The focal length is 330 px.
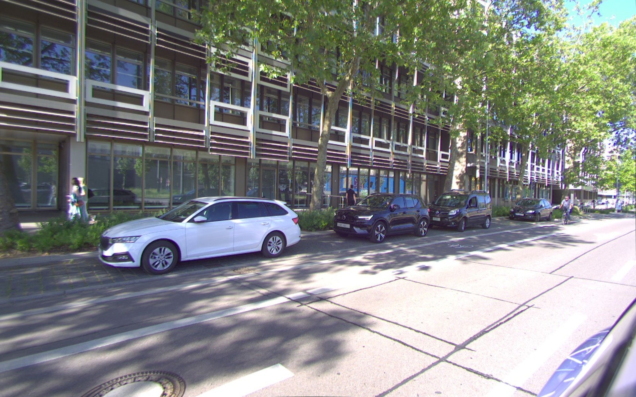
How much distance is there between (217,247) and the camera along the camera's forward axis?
23.6 feet

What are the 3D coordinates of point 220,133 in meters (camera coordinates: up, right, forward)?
(3.10, -4.92, 17.26)

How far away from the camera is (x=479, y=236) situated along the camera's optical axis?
1287 cm

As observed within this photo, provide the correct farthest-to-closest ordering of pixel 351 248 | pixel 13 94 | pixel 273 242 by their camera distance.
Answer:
pixel 13 94, pixel 351 248, pixel 273 242

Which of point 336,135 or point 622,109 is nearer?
point 336,135

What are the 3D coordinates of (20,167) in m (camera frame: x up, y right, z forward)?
(1.47, -16.28, 18.24)

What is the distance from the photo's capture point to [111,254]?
6.20 m

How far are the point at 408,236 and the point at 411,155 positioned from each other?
642 inches

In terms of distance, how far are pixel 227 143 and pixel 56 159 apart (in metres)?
7.79

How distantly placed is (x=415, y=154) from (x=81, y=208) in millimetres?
23660

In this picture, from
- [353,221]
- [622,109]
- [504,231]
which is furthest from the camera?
[622,109]

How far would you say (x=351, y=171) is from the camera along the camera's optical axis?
27.0 metres

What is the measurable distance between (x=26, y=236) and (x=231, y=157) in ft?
36.0

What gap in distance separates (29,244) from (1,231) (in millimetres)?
1354

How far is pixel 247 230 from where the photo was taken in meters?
7.70

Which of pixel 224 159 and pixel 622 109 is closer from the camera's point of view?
pixel 224 159

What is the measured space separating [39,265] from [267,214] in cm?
477

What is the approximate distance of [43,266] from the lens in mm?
6627

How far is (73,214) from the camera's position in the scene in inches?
434

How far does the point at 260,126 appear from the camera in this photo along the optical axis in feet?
62.0

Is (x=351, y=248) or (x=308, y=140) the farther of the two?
(x=308, y=140)

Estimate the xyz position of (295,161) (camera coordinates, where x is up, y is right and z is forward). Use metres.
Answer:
(2.04, -1.16, 20.81)

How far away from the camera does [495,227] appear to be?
1674 cm
